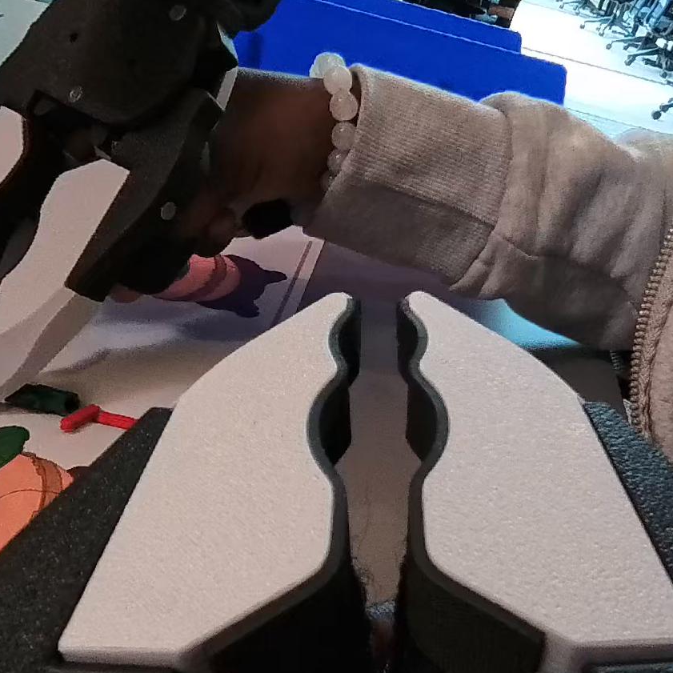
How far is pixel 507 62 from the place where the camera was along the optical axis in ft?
1.210

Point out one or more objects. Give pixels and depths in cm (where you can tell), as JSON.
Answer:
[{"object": "blue bin", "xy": [401, 58]}, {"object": "small red pin", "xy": [92, 415], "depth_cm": 22.5}]

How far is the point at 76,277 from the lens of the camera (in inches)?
7.90

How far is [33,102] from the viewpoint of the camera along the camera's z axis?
227mm

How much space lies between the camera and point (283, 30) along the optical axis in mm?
380

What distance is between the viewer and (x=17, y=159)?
221mm

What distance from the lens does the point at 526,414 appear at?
9.1 cm

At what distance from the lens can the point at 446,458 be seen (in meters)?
0.084

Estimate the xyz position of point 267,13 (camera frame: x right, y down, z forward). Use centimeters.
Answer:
(-2.3, -11.7, 23.5)

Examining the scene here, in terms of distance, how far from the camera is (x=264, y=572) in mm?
72

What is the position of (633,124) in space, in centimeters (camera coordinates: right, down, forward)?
(188.4, -133.5, 391.4)
